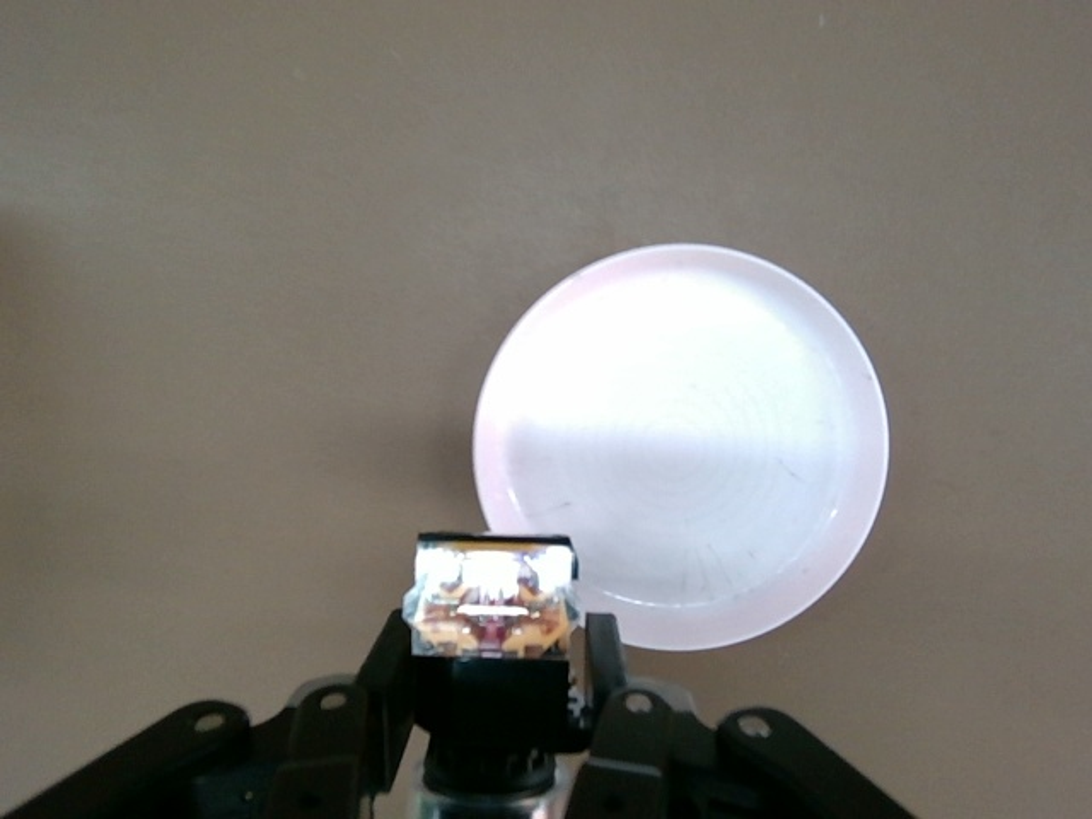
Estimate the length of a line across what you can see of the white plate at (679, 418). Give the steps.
Actual size ≈ 18.4 cm
Edges: (533, 307), (841, 571)
Size in the image = √((841 - 533)² + (571 - 307)²) = 406 px
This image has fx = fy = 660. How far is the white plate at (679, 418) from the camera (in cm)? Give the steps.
Depth = focal length · actual size / size in the image = 660 · 18.4 / 406 = 29.9 cm
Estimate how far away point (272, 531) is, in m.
0.337
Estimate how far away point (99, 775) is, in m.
0.098
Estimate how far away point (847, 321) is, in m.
0.303
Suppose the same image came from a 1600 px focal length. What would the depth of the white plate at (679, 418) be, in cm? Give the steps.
Depth = focal length · actual size / size in the image = 1600 · 18.4 / 406 = 72.5 cm
